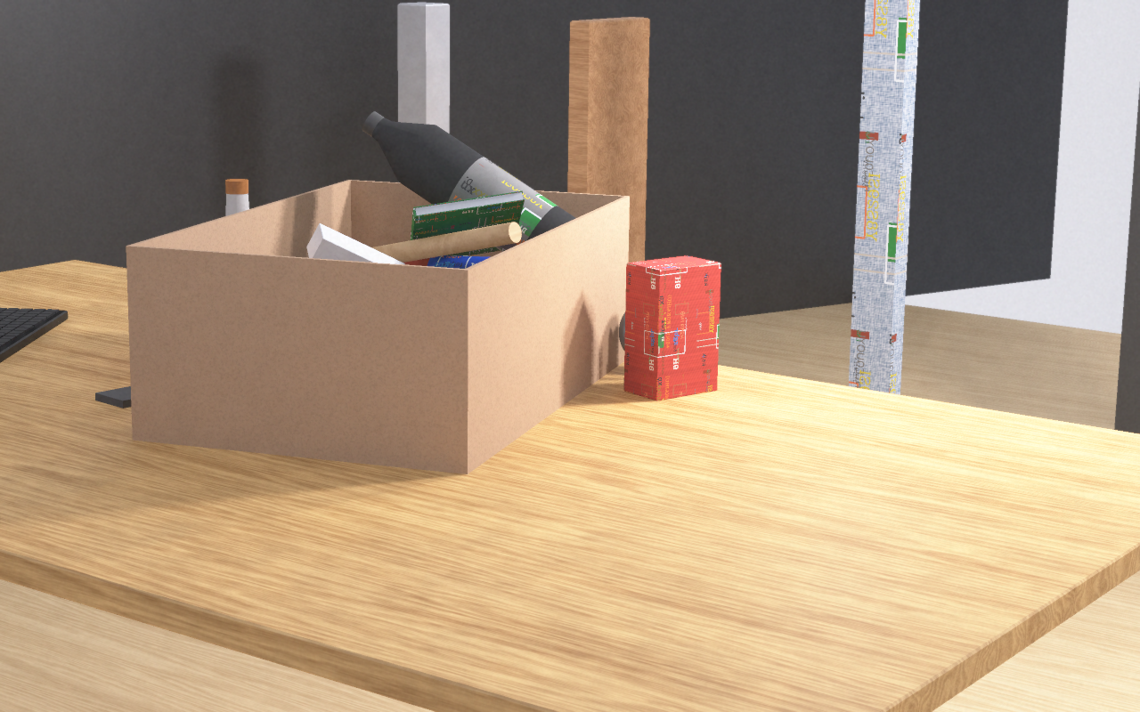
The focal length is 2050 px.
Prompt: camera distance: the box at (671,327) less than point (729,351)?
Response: Yes.

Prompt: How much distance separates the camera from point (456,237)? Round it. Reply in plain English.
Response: Depth: 2.4 m.

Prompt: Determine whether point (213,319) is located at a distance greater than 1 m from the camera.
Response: Yes.

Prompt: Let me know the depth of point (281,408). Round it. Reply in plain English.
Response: About 2.2 m.

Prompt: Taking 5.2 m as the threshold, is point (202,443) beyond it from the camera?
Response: No.

